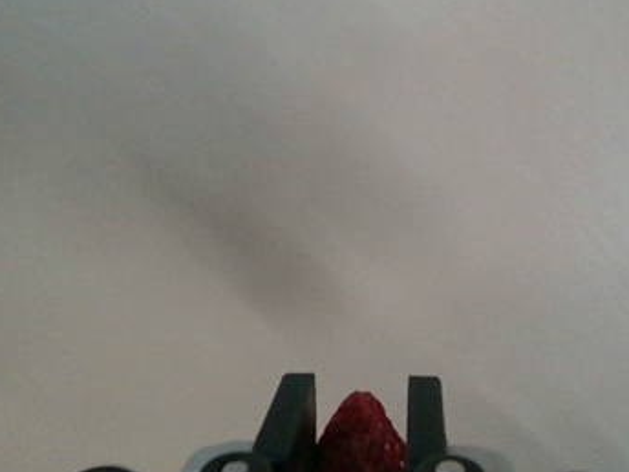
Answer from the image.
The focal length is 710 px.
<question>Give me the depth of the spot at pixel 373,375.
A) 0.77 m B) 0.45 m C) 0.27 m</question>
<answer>C)</answer>
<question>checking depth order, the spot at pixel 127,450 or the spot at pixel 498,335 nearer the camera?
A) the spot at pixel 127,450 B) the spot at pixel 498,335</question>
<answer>B)</answer>
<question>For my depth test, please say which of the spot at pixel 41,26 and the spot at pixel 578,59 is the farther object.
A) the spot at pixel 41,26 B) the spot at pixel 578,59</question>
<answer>A)</answer>
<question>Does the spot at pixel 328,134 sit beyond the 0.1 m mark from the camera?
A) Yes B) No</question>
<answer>A)</answer>
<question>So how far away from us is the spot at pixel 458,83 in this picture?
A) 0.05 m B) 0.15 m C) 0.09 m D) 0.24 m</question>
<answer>D)</answer>
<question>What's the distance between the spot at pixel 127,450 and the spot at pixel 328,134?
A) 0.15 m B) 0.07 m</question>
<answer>A)</answer>
